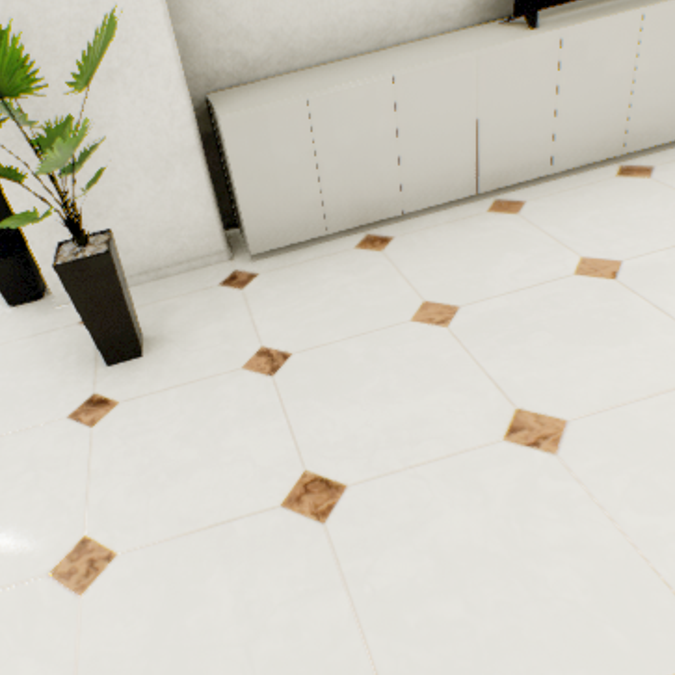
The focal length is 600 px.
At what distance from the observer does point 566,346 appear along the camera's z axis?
7.74ft

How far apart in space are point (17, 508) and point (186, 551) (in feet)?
2.28

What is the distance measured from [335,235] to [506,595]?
2.15 metres

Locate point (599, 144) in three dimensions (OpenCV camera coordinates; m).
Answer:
(1.42, -1.07, 3.48)

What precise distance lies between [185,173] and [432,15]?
1.63 metres

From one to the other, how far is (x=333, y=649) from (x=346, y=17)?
2992mm

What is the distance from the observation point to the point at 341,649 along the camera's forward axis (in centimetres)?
152

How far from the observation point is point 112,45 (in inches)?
99.9

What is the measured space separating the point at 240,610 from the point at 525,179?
109 inches

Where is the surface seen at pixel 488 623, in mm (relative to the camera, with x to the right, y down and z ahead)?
(359, 705, 1543)

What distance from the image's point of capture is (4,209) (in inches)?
122

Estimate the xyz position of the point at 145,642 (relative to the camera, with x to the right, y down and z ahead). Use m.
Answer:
(-0.52, 0.82, 1.56)

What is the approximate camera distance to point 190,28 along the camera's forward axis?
2.95m

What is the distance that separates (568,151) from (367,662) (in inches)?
115

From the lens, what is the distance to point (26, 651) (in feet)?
5.14

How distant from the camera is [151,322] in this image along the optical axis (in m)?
2.86

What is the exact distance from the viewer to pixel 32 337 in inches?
113

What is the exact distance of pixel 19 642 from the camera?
5.21 feet

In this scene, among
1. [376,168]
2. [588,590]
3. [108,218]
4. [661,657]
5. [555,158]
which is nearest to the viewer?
[661,657]

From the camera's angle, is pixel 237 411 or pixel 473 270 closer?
pixel 237 411

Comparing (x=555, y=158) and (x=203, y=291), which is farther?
(x=555, y=158)

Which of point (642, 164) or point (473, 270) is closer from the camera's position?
point (473, 270)

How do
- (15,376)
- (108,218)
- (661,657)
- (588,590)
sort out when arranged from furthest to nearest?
(108,218) > (15,376) > (588,590) > (661,657)
